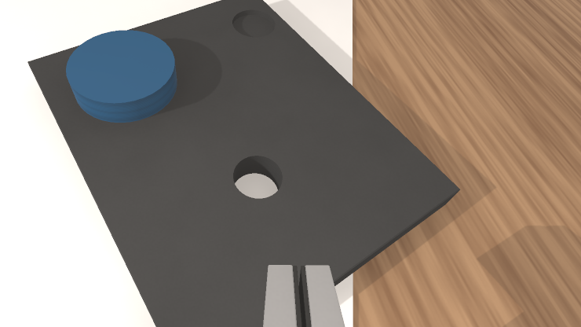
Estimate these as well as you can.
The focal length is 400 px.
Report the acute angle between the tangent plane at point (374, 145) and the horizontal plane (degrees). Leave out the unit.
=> 0
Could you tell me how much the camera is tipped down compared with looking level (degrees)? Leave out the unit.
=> 56
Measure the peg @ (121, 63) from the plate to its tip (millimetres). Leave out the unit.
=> 13
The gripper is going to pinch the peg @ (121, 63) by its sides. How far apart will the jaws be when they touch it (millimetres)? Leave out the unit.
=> 47
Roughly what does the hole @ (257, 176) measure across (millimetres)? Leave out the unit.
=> 21
